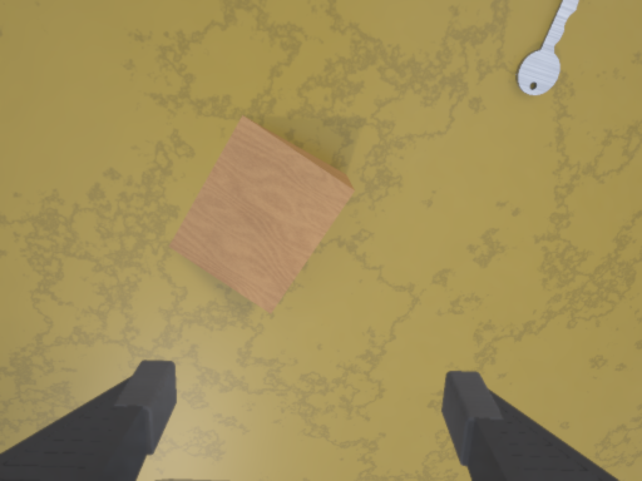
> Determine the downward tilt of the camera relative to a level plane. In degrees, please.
~61 deg
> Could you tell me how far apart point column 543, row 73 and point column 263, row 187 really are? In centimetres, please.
~15.1 centimeters
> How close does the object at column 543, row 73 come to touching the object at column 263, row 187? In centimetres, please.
~9.8 centimeters
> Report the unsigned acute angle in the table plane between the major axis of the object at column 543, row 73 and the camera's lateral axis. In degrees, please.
~82 deg
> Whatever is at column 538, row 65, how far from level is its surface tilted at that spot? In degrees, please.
~0 deg
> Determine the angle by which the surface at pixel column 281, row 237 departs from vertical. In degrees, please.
~70 deg
